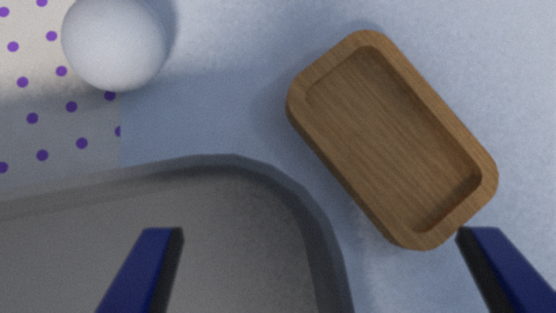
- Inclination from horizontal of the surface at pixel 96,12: 9°
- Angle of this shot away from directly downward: 9°
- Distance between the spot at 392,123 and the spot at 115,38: 4.6 inches
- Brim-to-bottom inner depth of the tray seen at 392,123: 0.3 inches
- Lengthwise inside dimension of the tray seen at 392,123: 3.1 inches
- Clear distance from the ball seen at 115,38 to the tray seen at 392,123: 2.1 inches
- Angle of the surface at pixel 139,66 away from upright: 25°
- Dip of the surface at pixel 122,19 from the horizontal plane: 23°
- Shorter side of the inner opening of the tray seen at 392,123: 1.6 inches
